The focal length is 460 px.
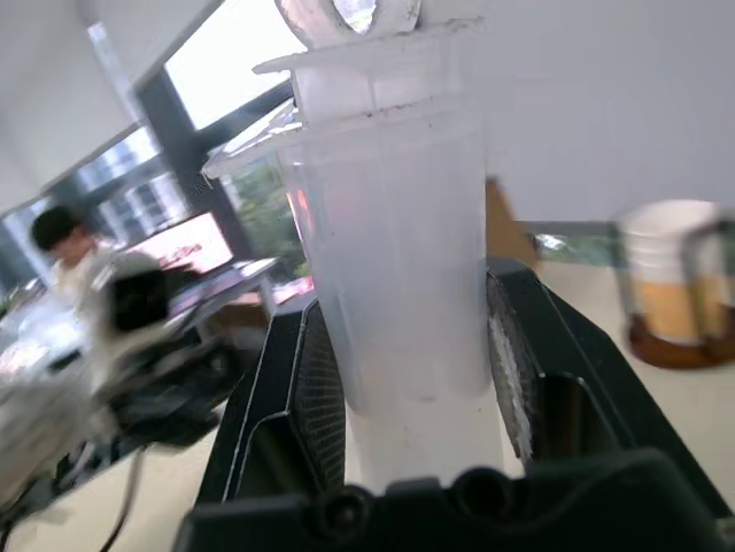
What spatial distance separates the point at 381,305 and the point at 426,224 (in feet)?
0.05

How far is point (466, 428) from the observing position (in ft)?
0.31

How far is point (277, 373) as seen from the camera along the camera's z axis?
71 millimetres

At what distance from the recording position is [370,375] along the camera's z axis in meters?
0.09

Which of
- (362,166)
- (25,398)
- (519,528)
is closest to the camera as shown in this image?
(519,528)

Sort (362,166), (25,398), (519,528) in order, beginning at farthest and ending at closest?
(25,398), (362,166), (519,528)

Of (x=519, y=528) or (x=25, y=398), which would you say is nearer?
(x=519, y=528)

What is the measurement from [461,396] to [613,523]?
0.04m

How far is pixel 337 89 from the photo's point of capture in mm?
71

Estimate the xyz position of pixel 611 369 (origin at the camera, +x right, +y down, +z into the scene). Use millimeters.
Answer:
(36, 14, 64)

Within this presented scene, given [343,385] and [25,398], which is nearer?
[343,385]

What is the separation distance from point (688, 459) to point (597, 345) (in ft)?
0.06

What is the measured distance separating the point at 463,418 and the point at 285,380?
4.3cm

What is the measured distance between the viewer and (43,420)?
0.862ft

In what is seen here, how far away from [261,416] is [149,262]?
0.22m

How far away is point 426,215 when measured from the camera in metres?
0.08

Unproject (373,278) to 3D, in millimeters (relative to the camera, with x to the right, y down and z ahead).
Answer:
(2, 1, 79)

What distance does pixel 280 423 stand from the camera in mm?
62

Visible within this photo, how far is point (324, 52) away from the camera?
2.73 inches

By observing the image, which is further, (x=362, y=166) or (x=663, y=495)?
(x=362, y=166)

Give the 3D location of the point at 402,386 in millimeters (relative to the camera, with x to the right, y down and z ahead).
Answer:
(8, 22, 88)

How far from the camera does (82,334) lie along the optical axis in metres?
0.24

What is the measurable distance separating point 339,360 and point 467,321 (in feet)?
0.09
